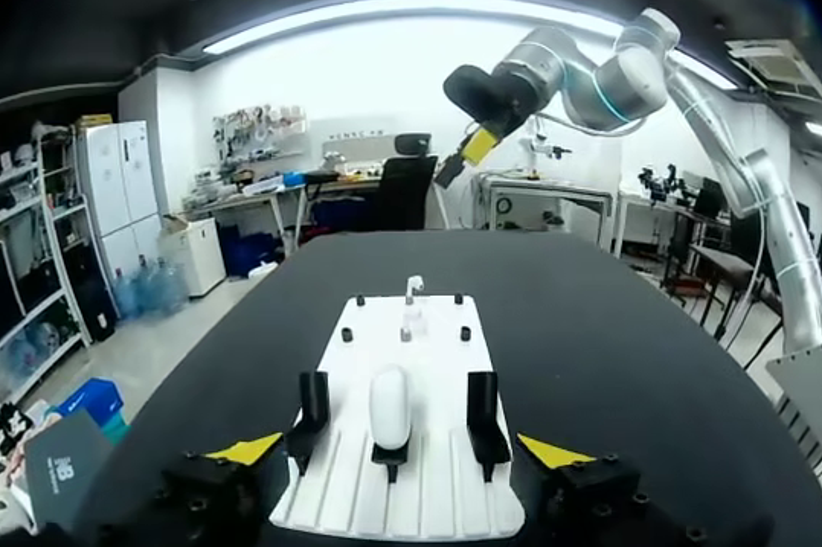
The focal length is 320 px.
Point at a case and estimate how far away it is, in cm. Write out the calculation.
Position in the image: (391, 403)
Edge pixels: (390, 367), (390, 450)
Apparent size = 450 − 367 = 83 px
Actual size ≈ 4.9 cm
Distance from the camera = focal length × actual size / apparent size = 320 × 4.9 / 83 = 18.9 cm
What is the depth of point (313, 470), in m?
0.192
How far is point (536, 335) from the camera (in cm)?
33.2
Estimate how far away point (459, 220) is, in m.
2.946
